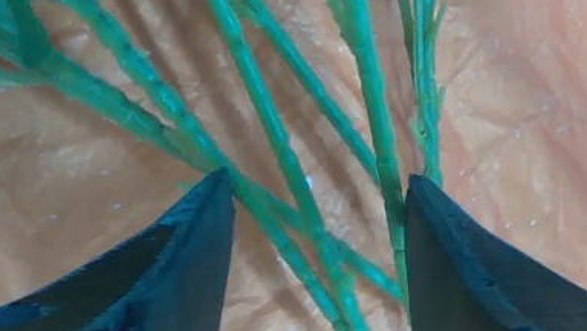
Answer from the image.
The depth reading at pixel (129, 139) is seventeen centimetres.
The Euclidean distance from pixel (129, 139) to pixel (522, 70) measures thirteen centimetres.
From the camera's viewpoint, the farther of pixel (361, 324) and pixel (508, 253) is pixel (361, 324).
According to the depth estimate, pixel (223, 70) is eighteen centimetres from the camera.
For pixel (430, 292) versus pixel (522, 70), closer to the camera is pixel (430, 292).
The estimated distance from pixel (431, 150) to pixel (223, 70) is seven centimetres.
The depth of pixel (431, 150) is twenty centimetres.
